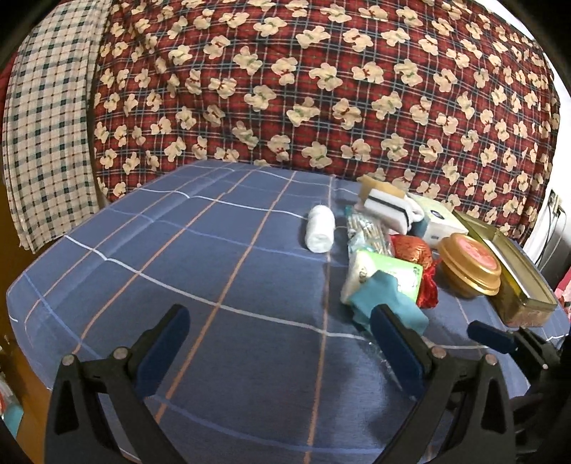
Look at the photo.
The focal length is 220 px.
Is the spot at [110, 324] at less than 80 mm from the camera?
Answer:
nope
Is the spot at [264, 324] or is the spot at [203, 192] the farther one from the camera?
Answer:
spot at [203, 192]
Please tell me the depth of the spot at [445, 183] as seen from the camera. Give it in mm.
Answer:
474
If I'm looking through this camera, how far away is the spot at [401, 255], in mm?
Answer:
221
